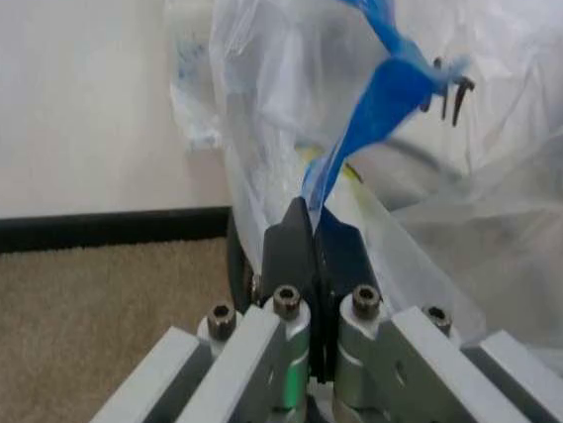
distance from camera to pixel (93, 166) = 44.5cm
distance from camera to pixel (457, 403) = 6.0cm
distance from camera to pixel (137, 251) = 52.4cm
